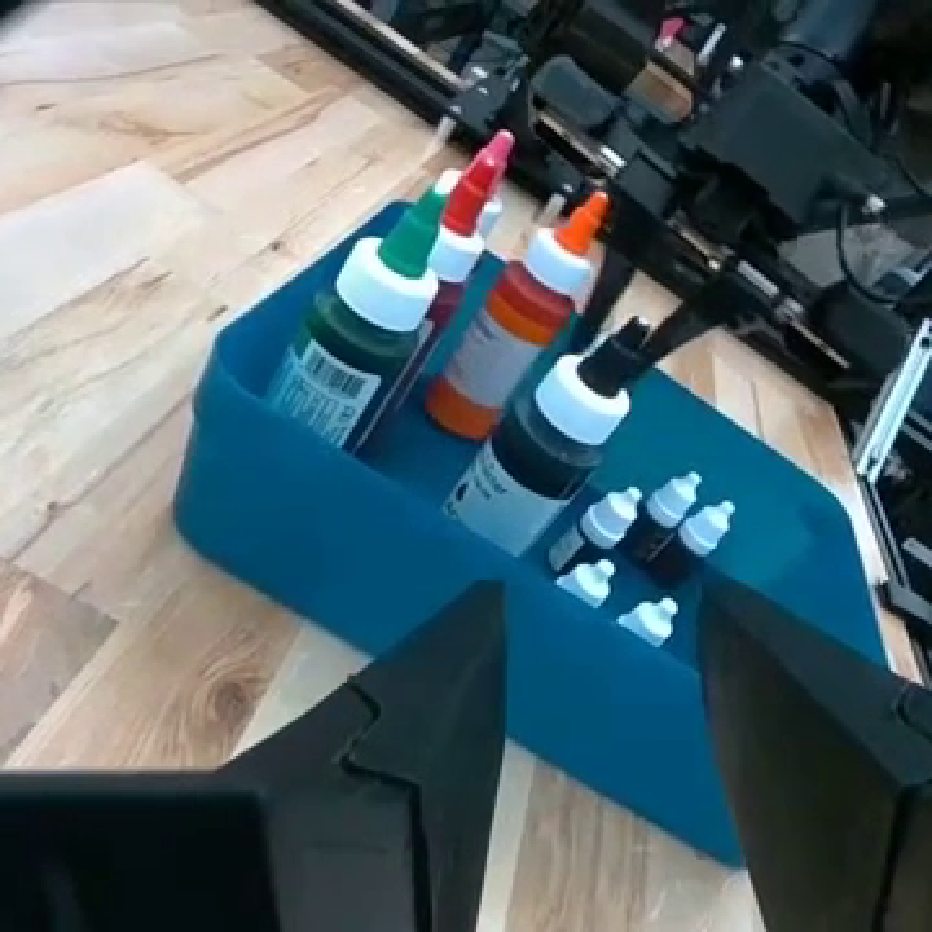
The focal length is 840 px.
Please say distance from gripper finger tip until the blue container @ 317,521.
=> About 0.157 metres from the blue container.
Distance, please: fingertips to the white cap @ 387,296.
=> I'd put it at 0.165 metres.
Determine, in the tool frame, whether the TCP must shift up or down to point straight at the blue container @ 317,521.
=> Go down.
